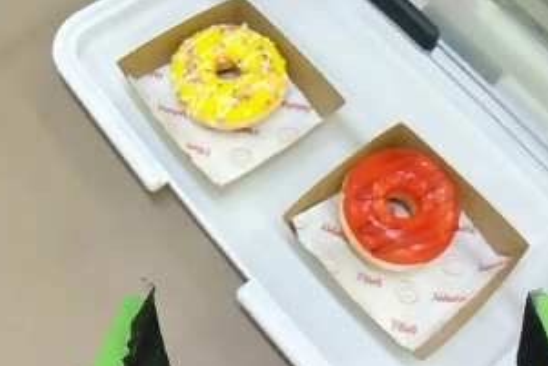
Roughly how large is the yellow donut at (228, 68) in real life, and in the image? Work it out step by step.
Actual size ~ 9.0 cm
Opposite edges: (180, 101), (277, 52)
Size in pixels = sqrt((277 - 180)**2 + (101 - 52)**2) = 109 px
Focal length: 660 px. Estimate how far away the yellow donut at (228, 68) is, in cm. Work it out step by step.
Depth = focal length * actual size / size in pixels = 660 * 9.0 / 109 = 54.5 cm
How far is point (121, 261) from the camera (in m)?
0.464
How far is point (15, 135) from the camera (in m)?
0.501
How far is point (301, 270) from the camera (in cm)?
47.4
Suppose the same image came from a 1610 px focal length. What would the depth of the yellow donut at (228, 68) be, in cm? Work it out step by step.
Depth = focal length * actual size / size in pixels = 1610 * 9.0 / 109 = 132.9 cm
